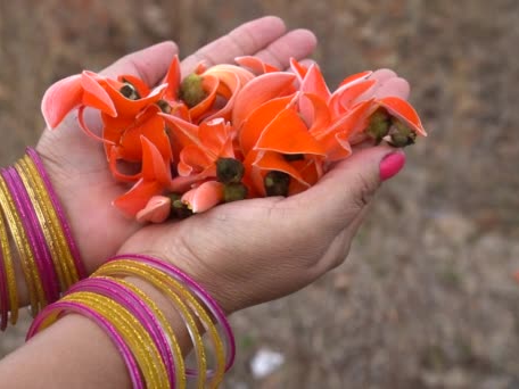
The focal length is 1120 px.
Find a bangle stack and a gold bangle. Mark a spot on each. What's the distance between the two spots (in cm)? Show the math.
Bangle stack: at (29, 234), depth ≈ 45.9 cm
Gold bangle: at (3, 247), depth ≈ 45.8 cm
Offset across the image ≈ 1.1 cm
Depth offset = 45.9 - 45.8 = 0.1 cm
Total distance = sqrt(offset across the image^2 + depth offset^2) = sqrt(1.1^2 + 0.1^2) = 1.1 cm
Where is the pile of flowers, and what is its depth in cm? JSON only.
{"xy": [227, 132], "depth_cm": 45.4}
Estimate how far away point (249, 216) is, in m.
0.435
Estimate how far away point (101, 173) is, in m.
0.492
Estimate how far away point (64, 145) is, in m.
0.493
